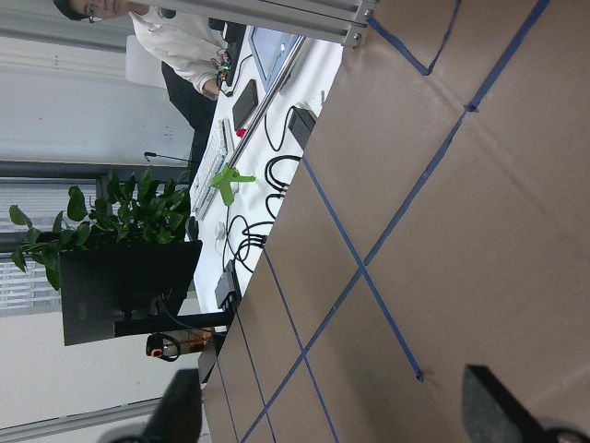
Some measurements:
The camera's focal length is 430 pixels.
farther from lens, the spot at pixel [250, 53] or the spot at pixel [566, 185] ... The spot at pixel [250, 53]
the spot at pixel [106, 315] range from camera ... 45.5 inches
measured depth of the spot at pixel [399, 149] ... 20.2 inches
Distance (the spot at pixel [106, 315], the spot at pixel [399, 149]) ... 38.0 inches
